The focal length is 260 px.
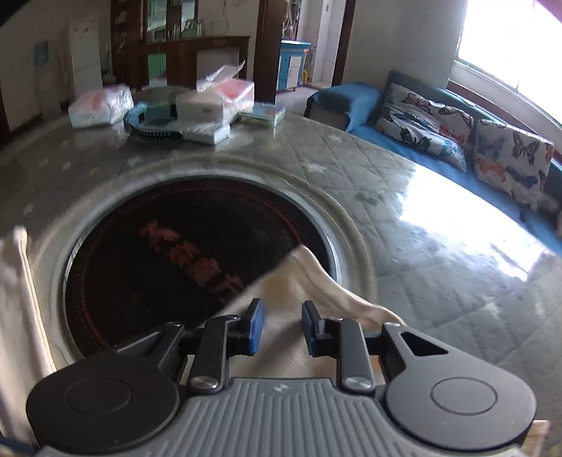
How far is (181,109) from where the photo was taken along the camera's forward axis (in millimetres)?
357

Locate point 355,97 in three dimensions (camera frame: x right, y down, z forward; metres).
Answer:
(0.373, -0.756, 1.158)

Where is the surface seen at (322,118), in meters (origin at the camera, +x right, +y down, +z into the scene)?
(0.194, -0.629, 1.185)

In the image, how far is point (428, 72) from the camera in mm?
1353

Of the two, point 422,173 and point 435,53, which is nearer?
point 422,173

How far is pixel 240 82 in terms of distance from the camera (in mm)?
397

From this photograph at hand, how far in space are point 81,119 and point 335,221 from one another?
1.768ft

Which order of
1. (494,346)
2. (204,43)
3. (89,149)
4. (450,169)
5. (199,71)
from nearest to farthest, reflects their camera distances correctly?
1. (494,346)
2. (89,149)
3. (450,169)
4. (204,43)
5. (199,71)

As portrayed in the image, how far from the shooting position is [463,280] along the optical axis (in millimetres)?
216

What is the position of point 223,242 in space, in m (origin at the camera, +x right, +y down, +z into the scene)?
(-0.052, -0.002, 0.223)

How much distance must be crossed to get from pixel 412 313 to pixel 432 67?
77.97 inches

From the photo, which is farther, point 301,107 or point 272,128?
point 301,107

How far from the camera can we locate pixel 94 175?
0.895 feet

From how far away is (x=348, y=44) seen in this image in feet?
5.059

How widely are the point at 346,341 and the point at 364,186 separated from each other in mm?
266

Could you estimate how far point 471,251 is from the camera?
0.248 meters

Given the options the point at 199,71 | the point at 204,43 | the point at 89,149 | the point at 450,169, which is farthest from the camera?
the point at 199,71

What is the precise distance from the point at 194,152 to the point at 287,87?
3.374 m

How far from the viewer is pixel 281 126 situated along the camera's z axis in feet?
1.341

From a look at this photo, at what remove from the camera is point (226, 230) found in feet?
0.769

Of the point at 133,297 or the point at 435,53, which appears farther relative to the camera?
the point at 435,53

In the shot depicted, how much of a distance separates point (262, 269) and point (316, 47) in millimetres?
4504

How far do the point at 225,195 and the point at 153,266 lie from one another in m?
0.110
